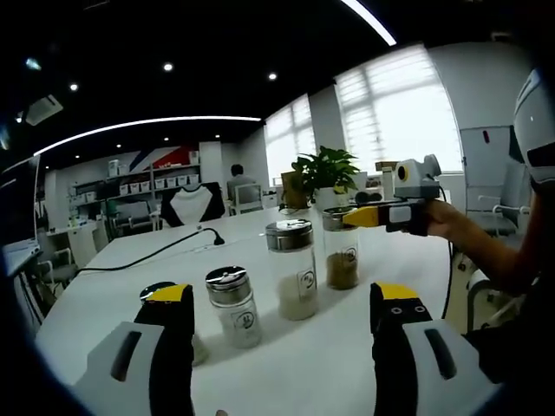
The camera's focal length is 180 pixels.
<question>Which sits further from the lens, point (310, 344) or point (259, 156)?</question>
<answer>Point (259, 156).</answer>
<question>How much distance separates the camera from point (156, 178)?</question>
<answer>Approx. 4.04 m.</answer>
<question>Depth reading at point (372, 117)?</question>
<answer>Approx. 2.14 m.</answer>
